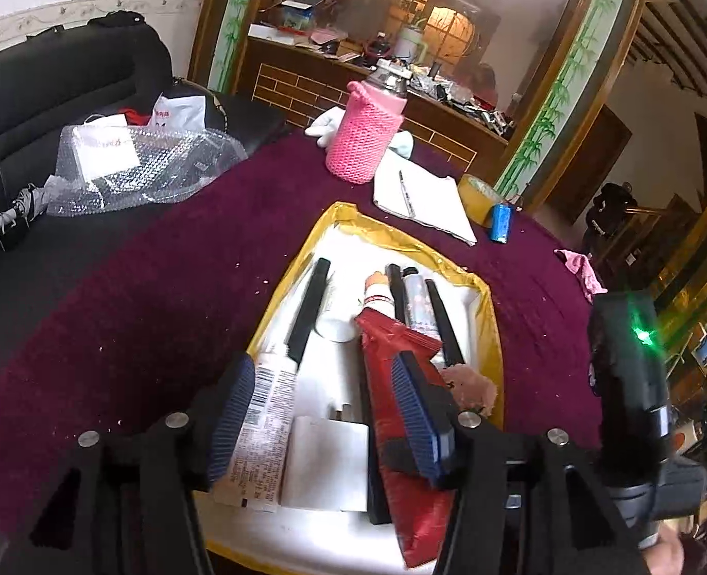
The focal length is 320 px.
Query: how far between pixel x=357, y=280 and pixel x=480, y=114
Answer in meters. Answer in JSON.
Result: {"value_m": 1.210}
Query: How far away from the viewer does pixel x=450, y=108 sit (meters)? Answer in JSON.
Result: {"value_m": 1.053}
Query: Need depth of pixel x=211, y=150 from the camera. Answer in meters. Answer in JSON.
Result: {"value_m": 0.809}
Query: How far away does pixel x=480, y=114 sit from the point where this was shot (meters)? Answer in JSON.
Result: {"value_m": 1.103}
